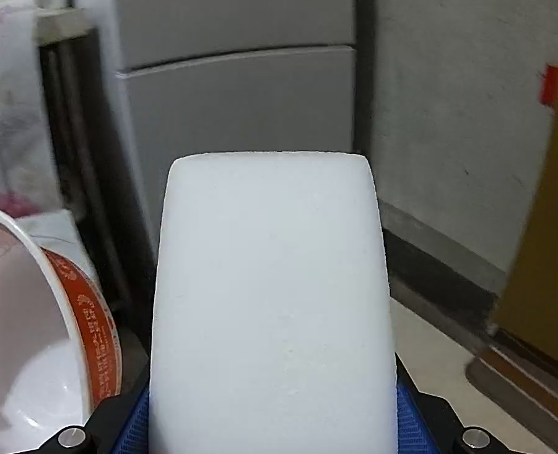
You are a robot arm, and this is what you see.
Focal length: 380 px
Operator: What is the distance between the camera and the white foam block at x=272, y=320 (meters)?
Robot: ~0.100 m
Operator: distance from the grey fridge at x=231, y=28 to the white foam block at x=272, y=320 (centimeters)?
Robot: ~60.4 cm
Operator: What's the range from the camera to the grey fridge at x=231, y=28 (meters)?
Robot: ~0.579 m
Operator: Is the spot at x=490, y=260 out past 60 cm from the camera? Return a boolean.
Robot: true
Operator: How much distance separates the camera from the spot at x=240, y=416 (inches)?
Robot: ~3.5 in
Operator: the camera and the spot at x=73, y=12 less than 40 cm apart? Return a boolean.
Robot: false
